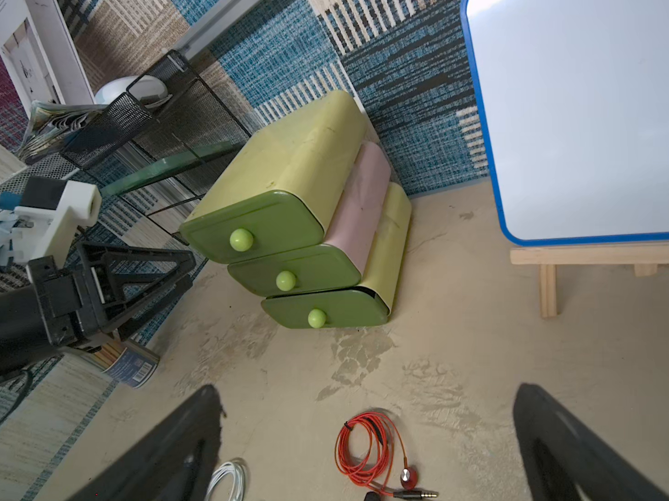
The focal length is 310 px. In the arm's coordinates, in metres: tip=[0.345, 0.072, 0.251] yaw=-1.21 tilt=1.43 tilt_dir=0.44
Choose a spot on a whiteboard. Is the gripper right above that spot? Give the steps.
Whiteboard: at (641, 62)
Spot straight below the gripper: below the picture
Offset right in the picture: about 0.185 m
Offset up in the picture: about 0.179 m
Picture right, in the arm's axes = (cos(yaw), sin(yaw)) = (cos(-1.21), sin(-1.21)) = (0.353, -0.936)
Picture up, in the arm's axes = (-sin(yaw), cos(yaw)) = (0.936, 0.353)
Move = offset right * picture right + offset up * picture up = 0.185 * (0.353, -0.936) + 0.179 * (0.936, 0.353) = (0.233, -0.110) m
New position = tip + move = (0.345, 0.072) + (0.233, -0.110) = (0.578, -0.038) m
Distance to move = sqrt(0.233^2 + (-0.110)^2) = 0.258 m
Lined up (within 0.02 m)? 0.258 >= 0.02, so no
